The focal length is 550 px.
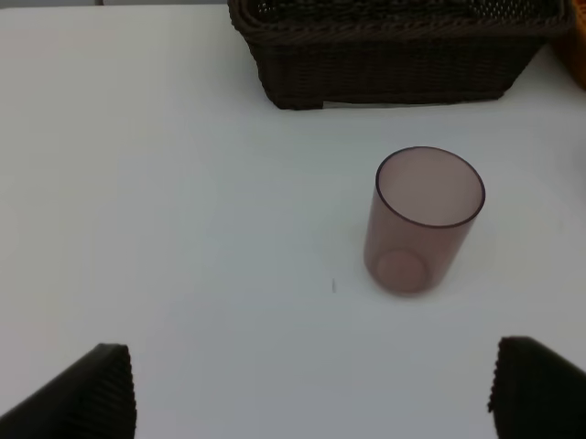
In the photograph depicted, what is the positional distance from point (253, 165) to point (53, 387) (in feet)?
1.297

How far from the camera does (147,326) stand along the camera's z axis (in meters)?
0.387

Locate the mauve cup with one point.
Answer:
[421,220]

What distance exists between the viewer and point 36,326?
384 mm

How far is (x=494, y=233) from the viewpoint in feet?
1.476

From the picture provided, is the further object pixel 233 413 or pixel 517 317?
pixel 517 317

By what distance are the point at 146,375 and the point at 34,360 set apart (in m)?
0.075

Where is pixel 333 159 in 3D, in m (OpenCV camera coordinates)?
(0.032, -0.057, 0.494)

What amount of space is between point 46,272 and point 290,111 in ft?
0.844

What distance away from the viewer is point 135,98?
530 millimetres

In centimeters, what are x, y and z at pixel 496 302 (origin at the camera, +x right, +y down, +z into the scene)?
(14.6, 5.8, 41.0)

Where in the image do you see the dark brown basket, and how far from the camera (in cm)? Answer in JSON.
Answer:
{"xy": [385, 64], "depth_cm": 48.8}

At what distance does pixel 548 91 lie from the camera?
0.563 m

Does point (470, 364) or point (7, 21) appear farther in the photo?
point (7, 21)

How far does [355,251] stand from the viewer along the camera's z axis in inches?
17.06

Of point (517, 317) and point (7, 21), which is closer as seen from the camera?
point (517, 317)

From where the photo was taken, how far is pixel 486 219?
459 mm

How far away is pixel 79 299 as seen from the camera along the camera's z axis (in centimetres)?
39.8

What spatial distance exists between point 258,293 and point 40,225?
0.180 m
